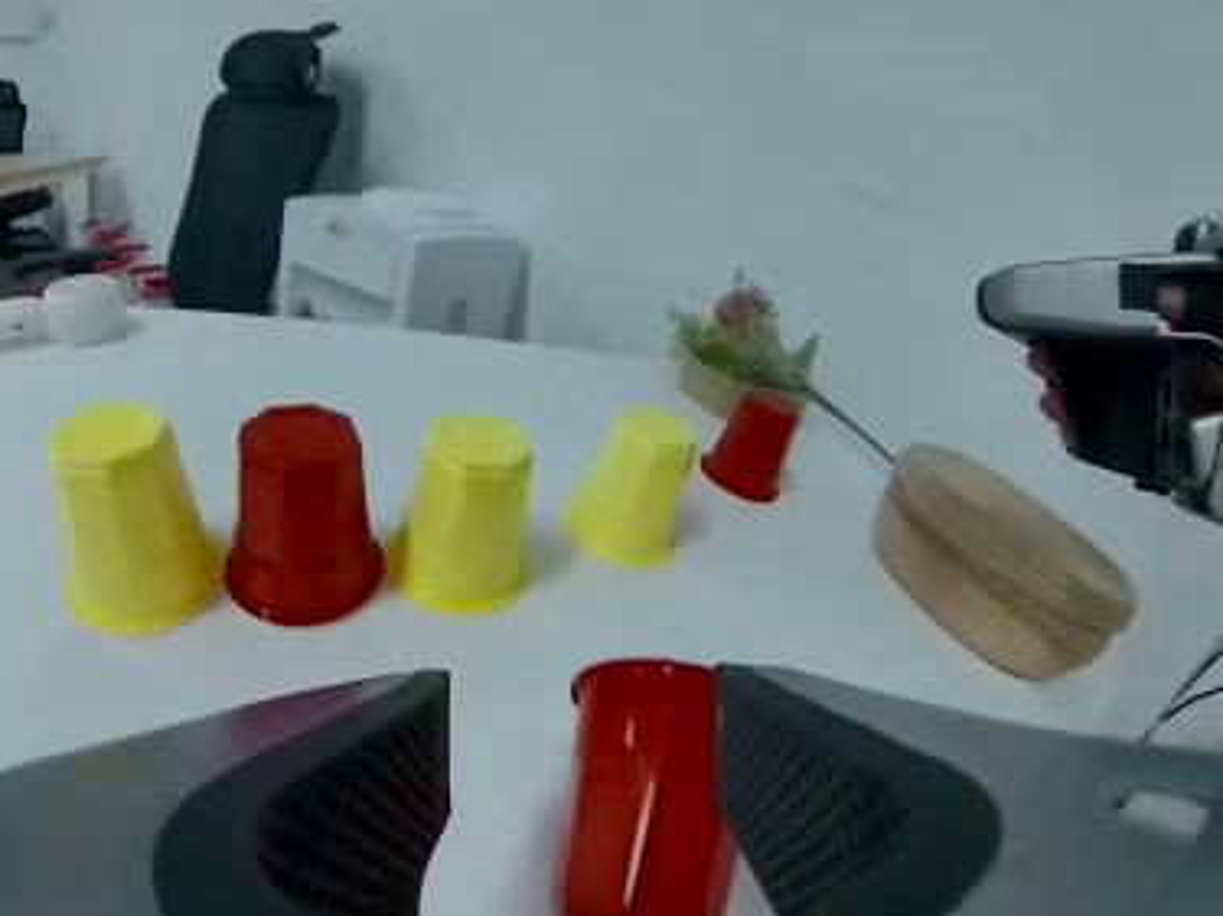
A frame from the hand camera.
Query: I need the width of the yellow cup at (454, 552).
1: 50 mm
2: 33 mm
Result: 1
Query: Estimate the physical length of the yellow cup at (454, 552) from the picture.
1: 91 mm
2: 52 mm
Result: 1
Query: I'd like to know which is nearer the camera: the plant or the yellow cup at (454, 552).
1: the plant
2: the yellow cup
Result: 2
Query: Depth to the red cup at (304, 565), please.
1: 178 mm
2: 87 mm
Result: 1
